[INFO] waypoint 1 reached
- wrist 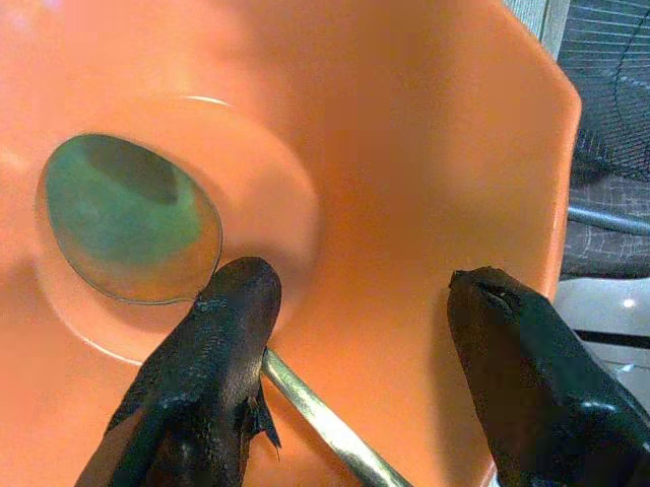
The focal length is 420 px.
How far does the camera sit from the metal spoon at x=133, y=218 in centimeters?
Approx. 12.5 cm.

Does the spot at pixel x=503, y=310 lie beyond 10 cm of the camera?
No.

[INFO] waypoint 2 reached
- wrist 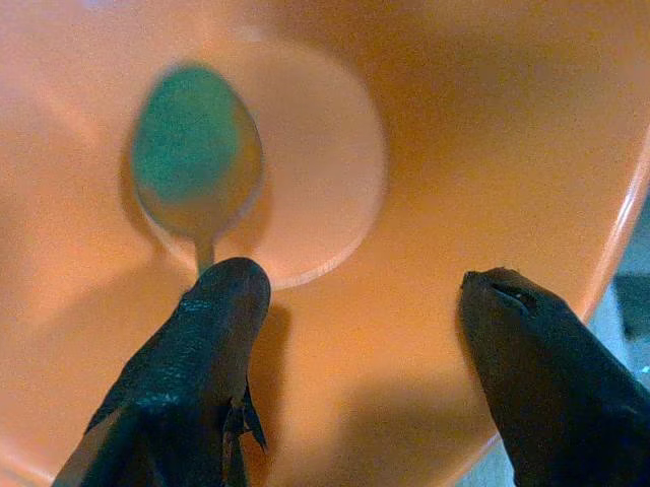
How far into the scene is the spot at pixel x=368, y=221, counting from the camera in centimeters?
Approx. 15.2 cm.

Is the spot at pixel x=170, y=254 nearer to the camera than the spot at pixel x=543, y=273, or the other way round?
The spot at pixel x=543, y=273.

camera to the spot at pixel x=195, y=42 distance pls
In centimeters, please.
Approx. 14.5 cm.

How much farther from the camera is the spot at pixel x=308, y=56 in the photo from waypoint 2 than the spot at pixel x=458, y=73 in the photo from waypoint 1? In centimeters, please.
3.8 cm.

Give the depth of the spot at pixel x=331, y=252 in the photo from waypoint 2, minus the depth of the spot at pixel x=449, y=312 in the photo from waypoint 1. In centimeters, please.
5.5 cm.

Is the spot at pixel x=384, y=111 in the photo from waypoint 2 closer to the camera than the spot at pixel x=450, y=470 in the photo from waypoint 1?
No.

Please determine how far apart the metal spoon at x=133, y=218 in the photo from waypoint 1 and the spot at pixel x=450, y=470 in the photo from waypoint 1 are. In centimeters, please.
Approx. 10.8 cm.

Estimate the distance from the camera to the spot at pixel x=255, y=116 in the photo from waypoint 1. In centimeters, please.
Approx. 14.8 cm.

